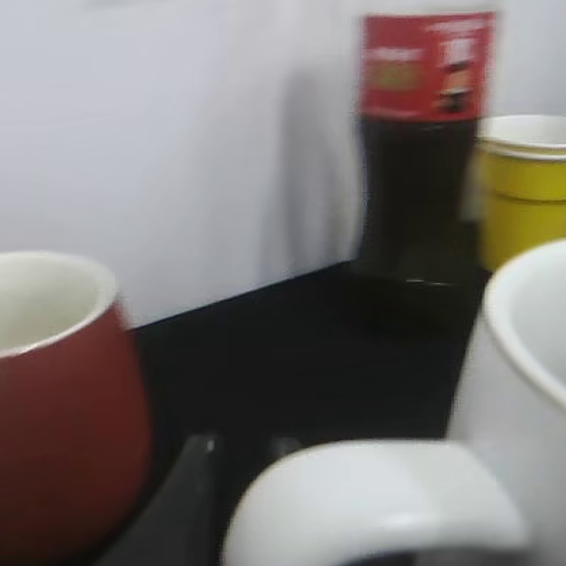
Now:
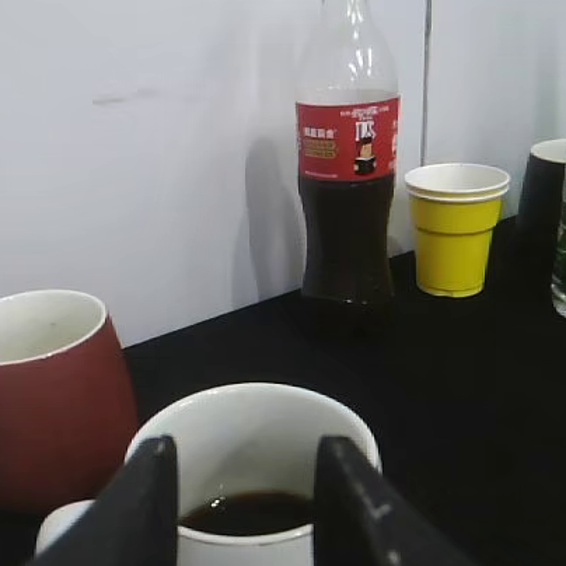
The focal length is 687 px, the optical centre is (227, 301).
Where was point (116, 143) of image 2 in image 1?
[122, 63]
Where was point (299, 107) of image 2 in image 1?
[363, 21]
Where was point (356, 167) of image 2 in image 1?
[441, 103]
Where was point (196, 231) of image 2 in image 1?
[218, 187]
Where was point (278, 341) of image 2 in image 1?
[318, 328]
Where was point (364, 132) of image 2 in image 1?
[457, 55]
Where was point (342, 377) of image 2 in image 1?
[409, 379]
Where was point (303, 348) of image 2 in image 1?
[352, 338]
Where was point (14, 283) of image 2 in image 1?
out of view
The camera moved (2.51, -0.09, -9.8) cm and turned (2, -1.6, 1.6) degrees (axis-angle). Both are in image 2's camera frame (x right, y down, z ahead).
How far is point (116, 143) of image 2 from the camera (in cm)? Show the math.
Same point in image 1: (122, 63)
Lens distortion: small
With the camera's turn undone = (122, 63) rotated by (-2, 1.6, -1.6) degrees = (136, 93)
Shift in y = 93 - 143 = -50 px
Pixels from centre = 93 - 301 = -208 px
Depth = (focal length * move down - pixels from centre * move ahead) / shift = (687 * (-0.09) - (-208) * (-9.8)) / (-50) = (-61.83 - 2038.4) / (-50) = -2100.23 / (-50) = 42.0 cm
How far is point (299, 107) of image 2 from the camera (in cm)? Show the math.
Same point in image 1: (363, 21)
Lens distortion: small
With the camera's turn undone = (363, 21) rotated by (-2, 1.6, -1.6) degrees = (374, 43)
Shift in x = 374 - 299 = 75 px
Pixels from centre = 374 - 227 = 147 px
Depth = (focal length * move right - pixels from centre * move ahead) / shift = (687 * 2.51 - 147 * (-9.8)) / 75 = (1724.37 - (-1440.6)) / 75 = 3164.97 / 75 = 42.2 cm
